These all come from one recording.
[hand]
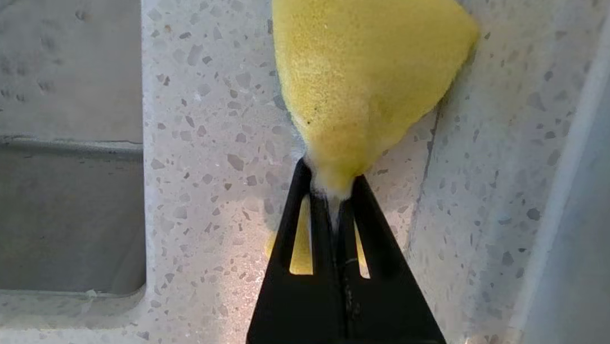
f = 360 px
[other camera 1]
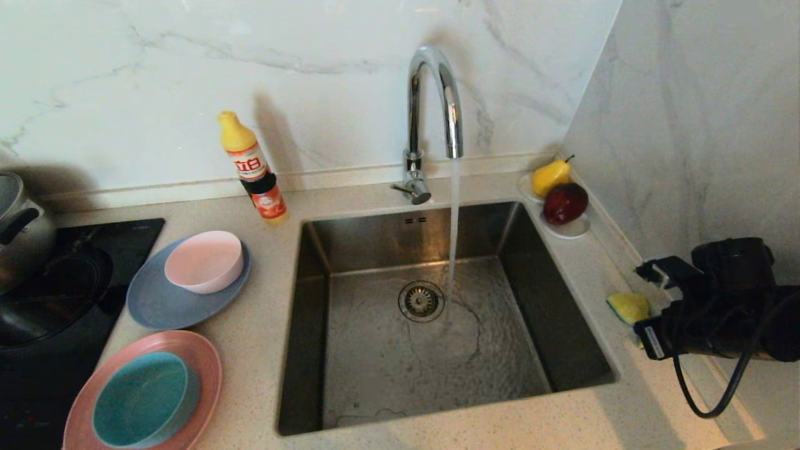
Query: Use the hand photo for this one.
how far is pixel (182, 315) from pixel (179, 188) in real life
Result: 2.4 inches
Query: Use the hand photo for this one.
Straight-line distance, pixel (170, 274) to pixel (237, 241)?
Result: 1.4 inches
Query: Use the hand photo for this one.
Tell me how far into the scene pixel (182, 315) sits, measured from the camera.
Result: 6.4 inches
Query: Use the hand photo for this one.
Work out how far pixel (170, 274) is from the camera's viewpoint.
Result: 6.3 inches
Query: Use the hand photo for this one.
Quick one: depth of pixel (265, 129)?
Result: 5.8 inches
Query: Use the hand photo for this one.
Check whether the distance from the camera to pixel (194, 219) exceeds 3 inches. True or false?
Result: true
